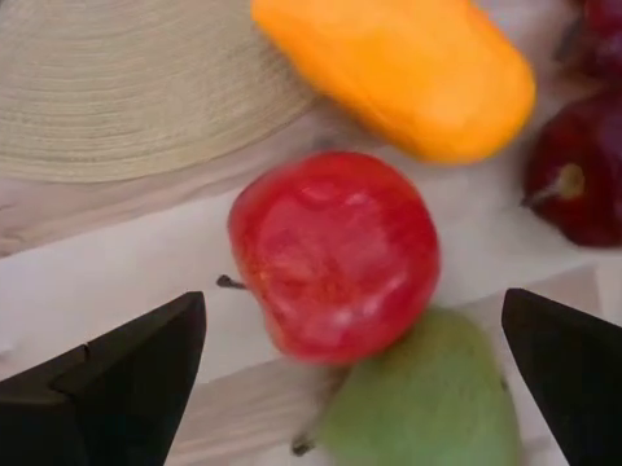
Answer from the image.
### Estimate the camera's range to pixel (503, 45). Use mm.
Roughly 152 millimetres.

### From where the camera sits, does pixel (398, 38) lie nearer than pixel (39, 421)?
No.

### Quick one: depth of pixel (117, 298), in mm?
Roughly 203 millimetres.

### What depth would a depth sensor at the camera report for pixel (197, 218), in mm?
Roughly 199 millimetres.

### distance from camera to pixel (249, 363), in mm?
Roughly 212 millimetres.

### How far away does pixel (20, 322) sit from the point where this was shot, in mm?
Roughly 201 millimetres.

